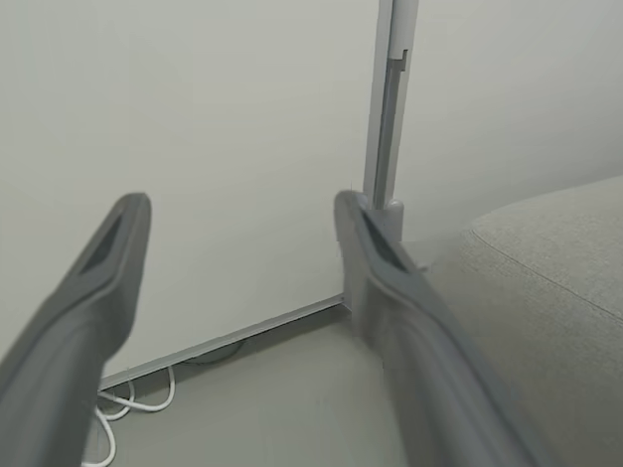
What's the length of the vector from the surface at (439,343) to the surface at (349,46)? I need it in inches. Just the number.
27.0
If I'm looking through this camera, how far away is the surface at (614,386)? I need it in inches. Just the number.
17.6
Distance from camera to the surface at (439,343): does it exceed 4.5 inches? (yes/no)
no
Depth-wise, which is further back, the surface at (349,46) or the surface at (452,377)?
surface at (349,46)
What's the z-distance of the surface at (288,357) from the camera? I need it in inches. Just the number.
34.8
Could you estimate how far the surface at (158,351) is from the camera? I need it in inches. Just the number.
29.0
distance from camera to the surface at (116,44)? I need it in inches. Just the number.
20.2
